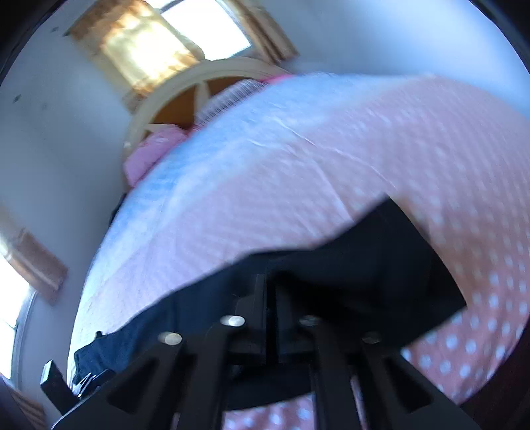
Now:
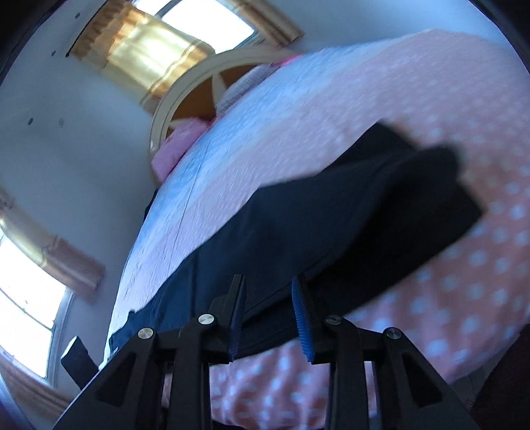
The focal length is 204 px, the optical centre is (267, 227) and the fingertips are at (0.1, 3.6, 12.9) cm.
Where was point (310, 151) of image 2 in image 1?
[304, 207]
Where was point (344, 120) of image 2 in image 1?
[344, 176]
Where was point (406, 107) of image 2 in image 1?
[413, 179]
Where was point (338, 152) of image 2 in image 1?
[337, 219]
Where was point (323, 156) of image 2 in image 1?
[320, 220]
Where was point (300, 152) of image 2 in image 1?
[293, 205]
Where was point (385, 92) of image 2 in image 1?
[390, 152]
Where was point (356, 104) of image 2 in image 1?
[358, 159]
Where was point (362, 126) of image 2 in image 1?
[366, 192]
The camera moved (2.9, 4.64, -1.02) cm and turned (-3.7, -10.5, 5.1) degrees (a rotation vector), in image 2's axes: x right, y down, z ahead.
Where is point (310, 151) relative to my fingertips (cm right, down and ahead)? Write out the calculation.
Same point in image 1: (304, 207)
Lens distortion: too large to triangulate
Estimated depth ≈ 22.1 cm
Right of the camera ≈ 5.0 cm
Down from the camera ≈ -8.8 cm
From the fingertips = (right, down, depth) - fingertips = (5.0, -8.8, 22.1) - (0.1, 3.6, 12.9) = (4.9, -12.4, 9.2) cm
Between the fingers? no
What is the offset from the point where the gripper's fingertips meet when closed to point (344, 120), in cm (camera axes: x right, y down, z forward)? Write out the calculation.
Same point in image 1: (344, 176)
Lens distortion: too large to triangulate
Estimated depth ≈ 20.4 cm
Right of the camera ≈ 9.1 cm
Down from the camera ≈ -12.7 cm
From the fingertips = (right, down, depth) - fingertips = (9.1, -12.7, 20.4) - (0.1, 3.6, 12.9) = (9.0, -16.3, 7.5) cm
Between the fingers? no
